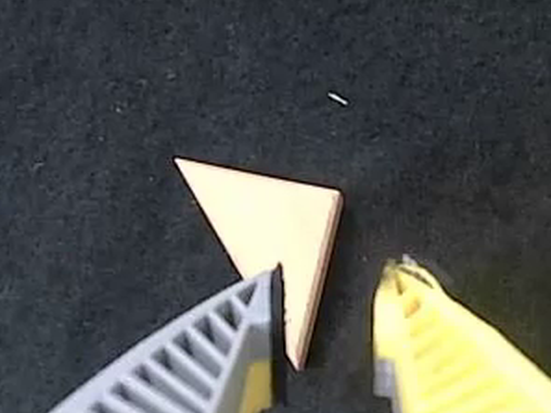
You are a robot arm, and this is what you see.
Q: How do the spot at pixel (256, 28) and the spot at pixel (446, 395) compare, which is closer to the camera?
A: The spot at pixel (446, 395)
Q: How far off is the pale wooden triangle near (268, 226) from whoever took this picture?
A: 16.3cm
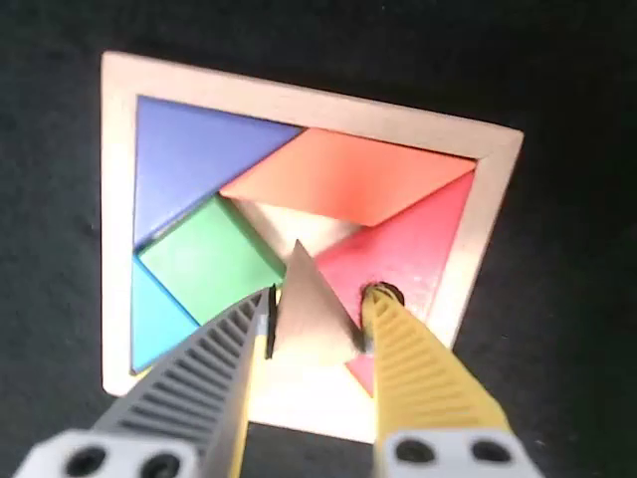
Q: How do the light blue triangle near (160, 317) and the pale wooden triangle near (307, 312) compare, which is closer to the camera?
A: The pale wooden triangle
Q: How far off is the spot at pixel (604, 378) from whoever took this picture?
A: 15.7cm
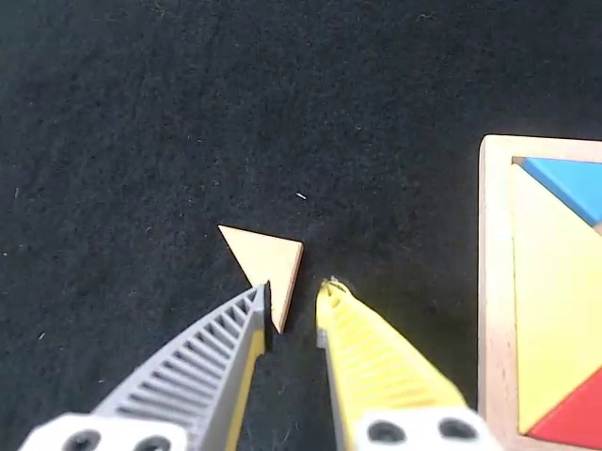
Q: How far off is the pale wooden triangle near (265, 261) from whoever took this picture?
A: 16.2cm
